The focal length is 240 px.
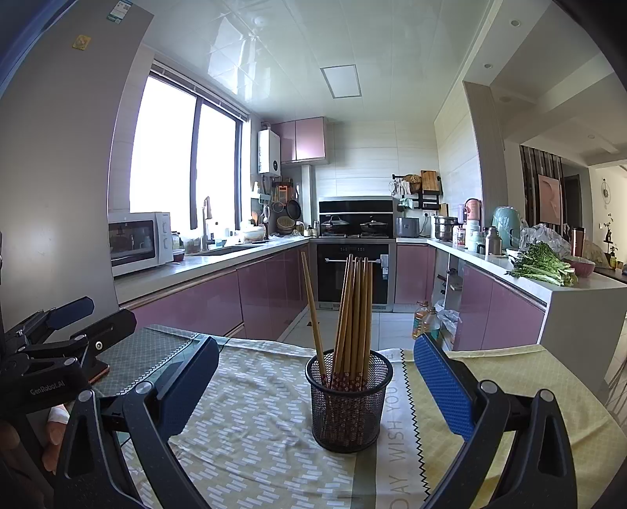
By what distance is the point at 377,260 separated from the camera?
91.81 inches

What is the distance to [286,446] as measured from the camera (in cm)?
21.4

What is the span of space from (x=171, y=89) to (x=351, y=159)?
7.069 feet

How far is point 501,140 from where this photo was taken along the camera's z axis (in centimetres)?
123.4

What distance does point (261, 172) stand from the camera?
2.397m

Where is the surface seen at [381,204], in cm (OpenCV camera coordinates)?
(74.8, -74.7, 258.4)

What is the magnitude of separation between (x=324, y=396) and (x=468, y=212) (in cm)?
181.3

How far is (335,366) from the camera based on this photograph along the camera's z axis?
24.2 cm

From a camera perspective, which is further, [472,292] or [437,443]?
[472,292]

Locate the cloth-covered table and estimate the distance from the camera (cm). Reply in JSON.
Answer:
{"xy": [250, 423], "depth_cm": 24.6}

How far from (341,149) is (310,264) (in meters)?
1.487

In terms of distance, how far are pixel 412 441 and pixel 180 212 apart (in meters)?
1.875

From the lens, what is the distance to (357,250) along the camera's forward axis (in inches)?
93.25

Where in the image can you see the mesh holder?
(349, 404)

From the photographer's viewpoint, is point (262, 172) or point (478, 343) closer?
point (478, 343)

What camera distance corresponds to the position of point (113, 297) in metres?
0.445

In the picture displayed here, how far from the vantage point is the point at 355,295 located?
0.275m

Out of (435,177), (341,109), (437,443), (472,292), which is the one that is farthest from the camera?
(435,177)

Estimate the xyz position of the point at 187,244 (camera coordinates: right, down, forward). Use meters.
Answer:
(-0.850, -0.176, 1.436)
